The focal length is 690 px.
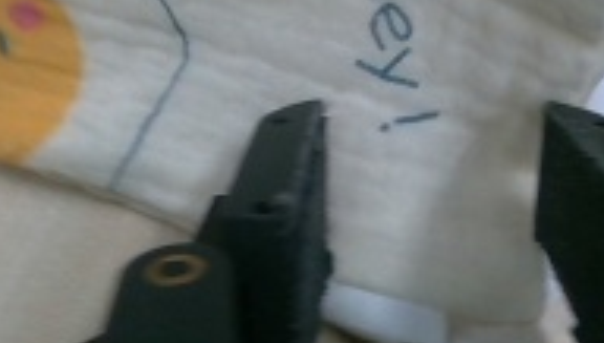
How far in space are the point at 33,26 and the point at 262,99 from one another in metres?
0.04

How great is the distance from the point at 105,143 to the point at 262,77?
31mm

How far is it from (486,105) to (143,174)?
5.2 cm

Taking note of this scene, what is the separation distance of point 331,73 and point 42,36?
50mm

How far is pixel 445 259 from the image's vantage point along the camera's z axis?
9.6cm

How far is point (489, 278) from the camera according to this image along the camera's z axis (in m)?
0.09

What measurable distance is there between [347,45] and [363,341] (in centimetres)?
4.3

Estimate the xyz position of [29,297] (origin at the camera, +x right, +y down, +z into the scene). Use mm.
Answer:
(-41, 19, 110)

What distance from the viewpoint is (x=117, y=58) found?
115 mm

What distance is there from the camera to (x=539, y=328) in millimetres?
92

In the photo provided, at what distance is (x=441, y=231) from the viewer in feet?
0.32

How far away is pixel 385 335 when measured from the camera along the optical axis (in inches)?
3.96

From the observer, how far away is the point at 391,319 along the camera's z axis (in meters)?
0.10

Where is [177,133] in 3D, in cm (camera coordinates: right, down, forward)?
(-1.7, -0.5, 9.8)

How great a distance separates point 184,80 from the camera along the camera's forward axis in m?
0.10

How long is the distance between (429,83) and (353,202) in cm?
2.0

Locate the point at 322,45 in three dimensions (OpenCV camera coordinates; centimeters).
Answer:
(0.3, -1.8, 9.7)

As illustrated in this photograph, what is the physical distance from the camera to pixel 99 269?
0.11 meters
